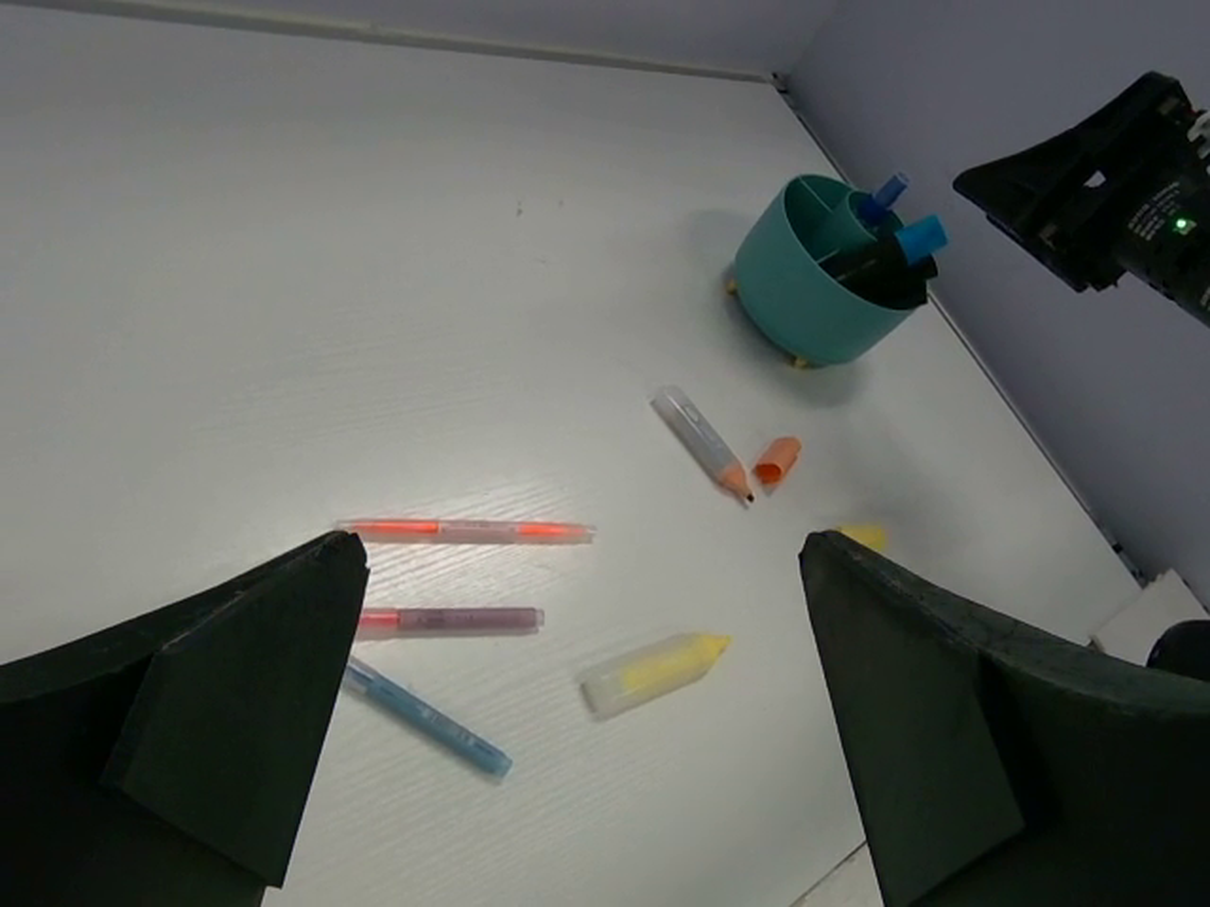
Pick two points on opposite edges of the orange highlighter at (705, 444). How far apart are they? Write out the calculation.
Physical size ~ 10.5 cm
Edge pixels: (659, 389), (751, 499)
Apparent size = sqrt((751 - 659)**2 + (499 - 389)**2) = 143 px
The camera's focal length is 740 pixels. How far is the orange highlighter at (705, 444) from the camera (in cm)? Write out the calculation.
Depth = focal length * physical size / apparent size = 740 * 10.5 / 143 = 54.3 cm
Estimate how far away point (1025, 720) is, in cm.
7.1
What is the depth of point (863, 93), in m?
0.890
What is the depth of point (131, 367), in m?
0.388
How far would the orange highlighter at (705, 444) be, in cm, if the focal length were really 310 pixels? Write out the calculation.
Depth = focal length * physical size / apparent size = 310 * 10.5 / 143 = 22.8 cm
